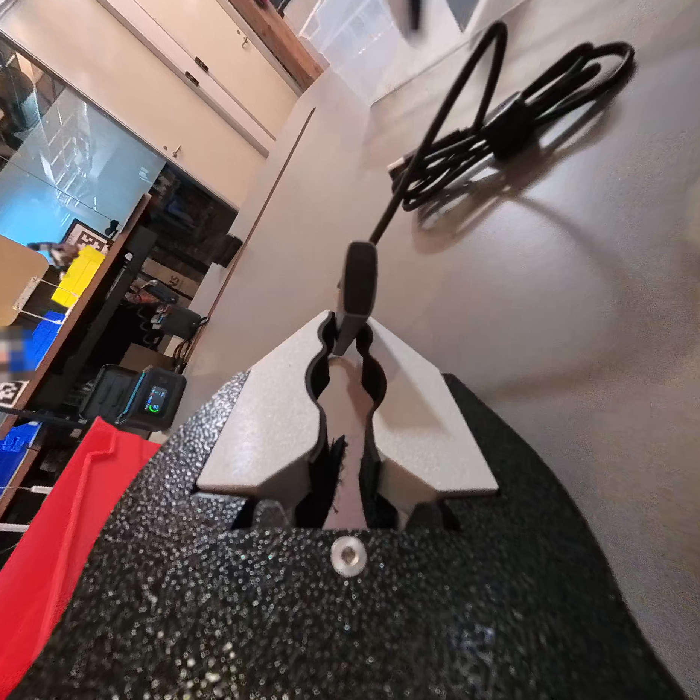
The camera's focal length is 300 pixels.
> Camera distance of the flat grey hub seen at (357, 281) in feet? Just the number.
0.3
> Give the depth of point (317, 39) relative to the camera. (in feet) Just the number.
1.0
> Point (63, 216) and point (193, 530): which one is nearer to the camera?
point (193, 530)
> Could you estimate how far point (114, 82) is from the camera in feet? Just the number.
9.9
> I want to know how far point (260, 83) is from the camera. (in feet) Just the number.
13.1
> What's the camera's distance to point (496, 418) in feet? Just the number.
0.3
